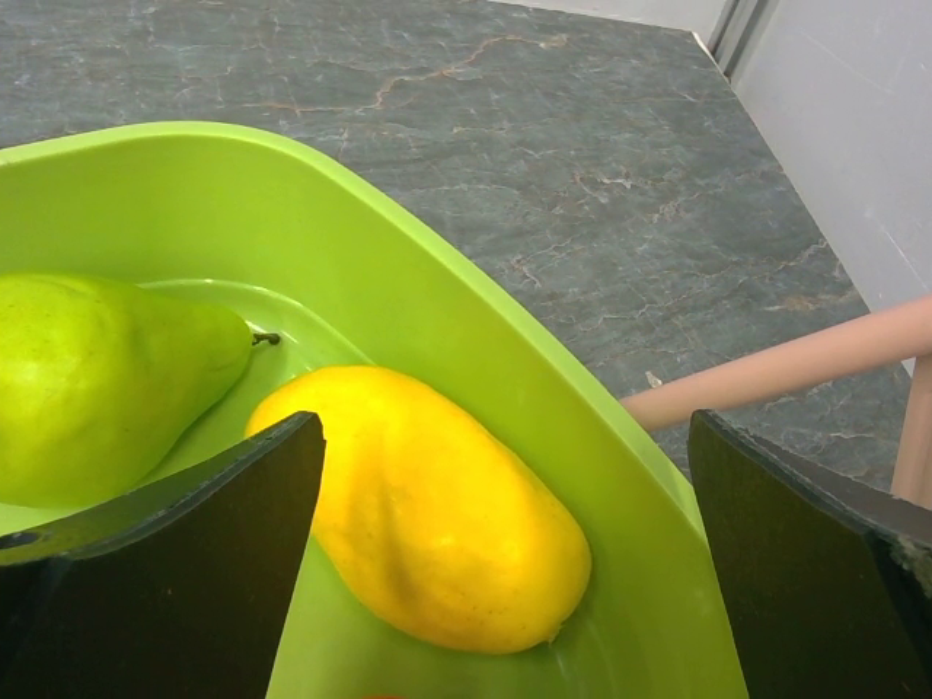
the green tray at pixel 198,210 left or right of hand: left
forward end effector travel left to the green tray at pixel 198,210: 0.11 metres
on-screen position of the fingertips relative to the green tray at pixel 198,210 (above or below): below
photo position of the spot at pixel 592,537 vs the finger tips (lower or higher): lower
